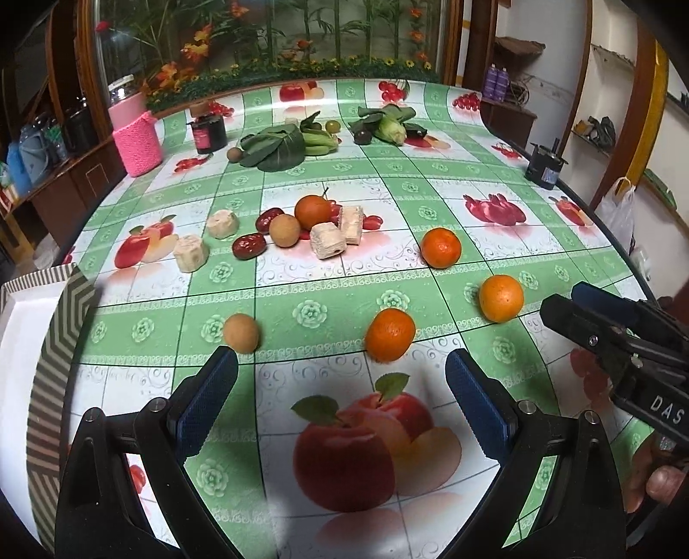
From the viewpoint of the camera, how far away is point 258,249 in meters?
0.20

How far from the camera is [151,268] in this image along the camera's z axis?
202mm

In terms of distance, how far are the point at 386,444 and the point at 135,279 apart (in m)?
0.24

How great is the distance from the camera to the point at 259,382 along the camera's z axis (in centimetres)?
14.3

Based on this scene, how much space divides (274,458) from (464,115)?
689 millimetres

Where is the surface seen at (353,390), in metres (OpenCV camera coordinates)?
(0.007, 0.062, 0.141)

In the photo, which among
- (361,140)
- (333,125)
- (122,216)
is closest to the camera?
(122,216)

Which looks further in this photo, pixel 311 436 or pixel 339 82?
pixel 339 82

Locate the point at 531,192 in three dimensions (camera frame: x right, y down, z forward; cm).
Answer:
(28.5, -13.4, 30.8)

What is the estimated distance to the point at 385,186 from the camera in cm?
27.8

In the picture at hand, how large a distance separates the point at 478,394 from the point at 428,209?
8.41 inches

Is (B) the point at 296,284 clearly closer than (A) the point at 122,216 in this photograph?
Yes

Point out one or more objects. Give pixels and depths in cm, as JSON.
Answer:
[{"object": "small brown longan", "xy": [241, 332], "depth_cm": 14.6}, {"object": "pink knitted holder", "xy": [138, 144], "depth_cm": 29.8}, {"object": "dark jar", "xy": [210, 133], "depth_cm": 33.9}, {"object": "black canister", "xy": [545, 166], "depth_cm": 29.9}]

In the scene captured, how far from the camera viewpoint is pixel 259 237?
203mm

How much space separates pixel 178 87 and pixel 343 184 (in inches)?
46.62

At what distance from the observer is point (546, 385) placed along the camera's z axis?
0.13m

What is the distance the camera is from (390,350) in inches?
5.44

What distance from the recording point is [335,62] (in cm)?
92.8
